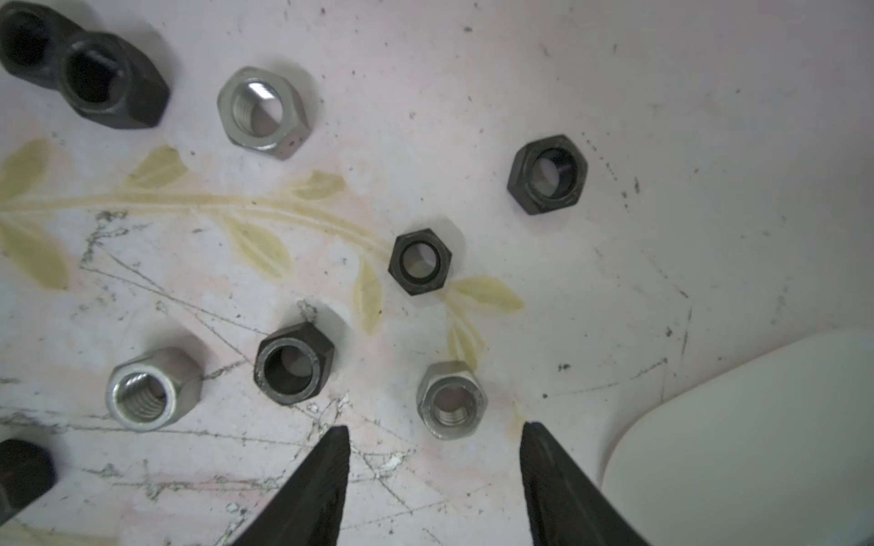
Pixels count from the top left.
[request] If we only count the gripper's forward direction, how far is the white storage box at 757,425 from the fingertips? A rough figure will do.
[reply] 3cm
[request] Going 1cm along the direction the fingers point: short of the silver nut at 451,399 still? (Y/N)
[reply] Y
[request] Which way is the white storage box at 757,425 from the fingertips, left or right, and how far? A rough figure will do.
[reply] 14cm to the right
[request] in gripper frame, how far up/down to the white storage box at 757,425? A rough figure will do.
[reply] 3cm down
